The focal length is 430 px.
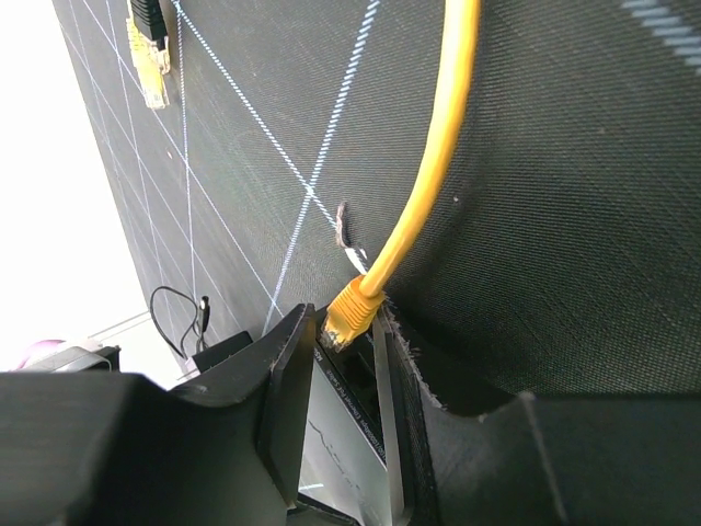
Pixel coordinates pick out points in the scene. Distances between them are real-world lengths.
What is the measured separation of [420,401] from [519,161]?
51 mm

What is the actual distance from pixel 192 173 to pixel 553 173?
240mm

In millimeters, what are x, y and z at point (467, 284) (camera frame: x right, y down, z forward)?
(30, 6, 113)

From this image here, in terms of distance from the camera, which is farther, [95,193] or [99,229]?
[99,229]

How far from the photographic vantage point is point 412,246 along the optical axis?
125mm

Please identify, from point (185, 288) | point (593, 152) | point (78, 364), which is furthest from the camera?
point (185, 288)

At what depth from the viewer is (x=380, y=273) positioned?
12.3cm

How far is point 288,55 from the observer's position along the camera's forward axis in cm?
13.5

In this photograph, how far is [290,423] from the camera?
0.310ft

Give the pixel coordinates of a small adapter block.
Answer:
(225,349)

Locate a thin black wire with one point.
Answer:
(152, 308)

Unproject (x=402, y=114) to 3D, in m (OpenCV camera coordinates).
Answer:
(0.013, -0.037, 0.107)

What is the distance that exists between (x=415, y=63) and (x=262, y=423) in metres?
0.082

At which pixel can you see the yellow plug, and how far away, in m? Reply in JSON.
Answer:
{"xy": [353, 310], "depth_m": 0.137}

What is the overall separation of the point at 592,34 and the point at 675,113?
18 millimetres

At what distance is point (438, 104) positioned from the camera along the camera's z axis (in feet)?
0.289

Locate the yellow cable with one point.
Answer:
(433, 164)

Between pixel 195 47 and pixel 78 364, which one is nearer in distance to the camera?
pixel 195 47

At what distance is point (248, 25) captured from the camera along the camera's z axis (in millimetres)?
147

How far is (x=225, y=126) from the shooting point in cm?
19.9

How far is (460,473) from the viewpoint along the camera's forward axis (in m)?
0.055
